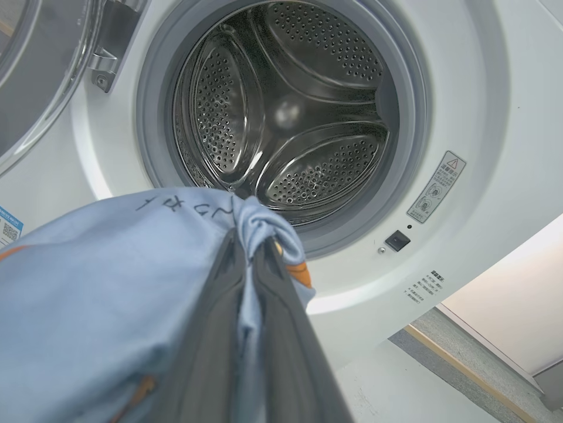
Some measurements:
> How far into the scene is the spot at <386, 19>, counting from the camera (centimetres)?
Its depth is about 27.6 centimetres.
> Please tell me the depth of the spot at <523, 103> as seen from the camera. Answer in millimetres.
It's about 285 millimetres away.
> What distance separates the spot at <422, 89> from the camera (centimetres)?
It's about 29.8 centimetres away.
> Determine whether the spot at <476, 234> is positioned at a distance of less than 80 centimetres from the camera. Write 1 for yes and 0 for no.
1
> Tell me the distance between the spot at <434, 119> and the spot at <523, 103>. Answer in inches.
They're about 3.1 inches apart.
